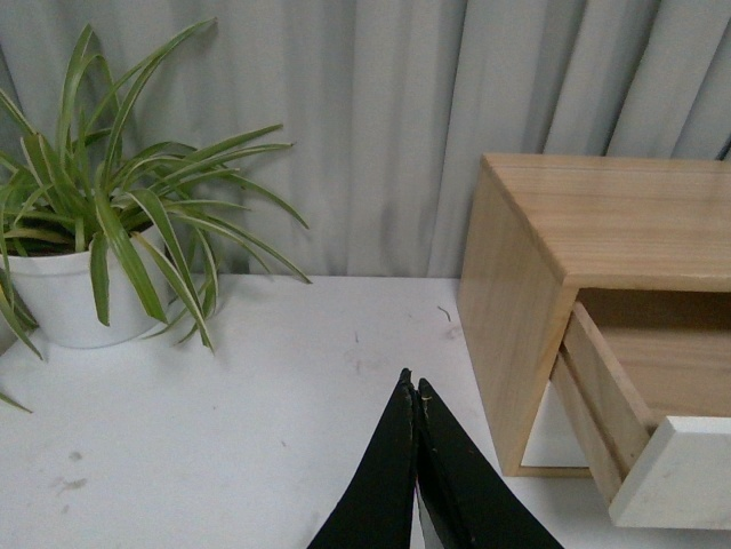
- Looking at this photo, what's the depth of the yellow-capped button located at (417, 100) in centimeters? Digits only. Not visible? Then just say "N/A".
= N/A
- From this vantage point, how far off is the surface at (674, 365) in centimeters? Digits only.
= 35.8
- Check whether the camera can see a white pot.
= yes
- I need to know which of the surface at (250, 413) and the drawer located at (685, 469) is farther from the camera. Not visible? Then just say "N/A".
= surface at (250, 413)
